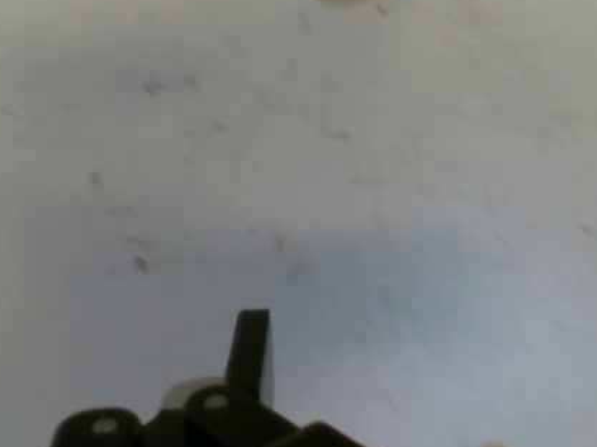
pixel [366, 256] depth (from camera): 30.3 cm.
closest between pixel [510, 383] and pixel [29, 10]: Pixel [510, 383].
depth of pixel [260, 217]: 30.9 cm.
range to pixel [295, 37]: 33.2 cm.
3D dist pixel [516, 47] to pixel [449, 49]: 2.5 cm.
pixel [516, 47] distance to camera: 32.7 cm.
